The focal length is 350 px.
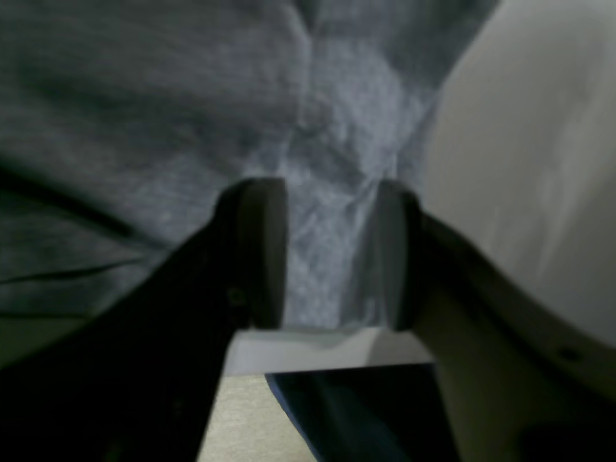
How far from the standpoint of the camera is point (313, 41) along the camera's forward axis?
0.163 metres

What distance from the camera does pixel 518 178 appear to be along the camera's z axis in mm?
260

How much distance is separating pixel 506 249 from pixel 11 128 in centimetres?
30.8

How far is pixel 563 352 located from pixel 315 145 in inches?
5.70

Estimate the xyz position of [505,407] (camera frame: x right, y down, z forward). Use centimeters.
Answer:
(3.4, 3.1, 5.8)

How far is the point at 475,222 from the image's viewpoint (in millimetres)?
250

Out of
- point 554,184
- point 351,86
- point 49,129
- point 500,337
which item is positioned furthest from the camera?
point 554,184

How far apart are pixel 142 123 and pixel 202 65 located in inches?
1.33

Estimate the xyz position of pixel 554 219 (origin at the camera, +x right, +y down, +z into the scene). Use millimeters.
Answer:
(220, -11, 299)

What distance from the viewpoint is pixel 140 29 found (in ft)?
0.438

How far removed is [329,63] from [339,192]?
64 millimetres

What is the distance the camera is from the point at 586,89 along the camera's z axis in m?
0.271

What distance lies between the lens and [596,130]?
0.965ft

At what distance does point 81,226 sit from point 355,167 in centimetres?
12.7

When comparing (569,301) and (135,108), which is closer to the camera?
(135,108)

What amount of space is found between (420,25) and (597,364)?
0.191m

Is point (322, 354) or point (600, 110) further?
point (600, 110)

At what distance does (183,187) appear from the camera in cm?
15.6

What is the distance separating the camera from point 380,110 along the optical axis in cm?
18.9

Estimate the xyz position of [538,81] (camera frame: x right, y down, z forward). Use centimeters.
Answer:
(16.7, -10.8, 24.2)

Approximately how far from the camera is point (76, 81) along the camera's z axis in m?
0.129

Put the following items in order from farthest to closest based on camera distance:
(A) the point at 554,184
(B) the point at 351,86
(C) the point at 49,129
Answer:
(A) the point at 554,184 → (B) the point at 351,86 → (C) the point at 49,129

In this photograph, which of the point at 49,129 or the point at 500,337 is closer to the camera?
the point at 500,337
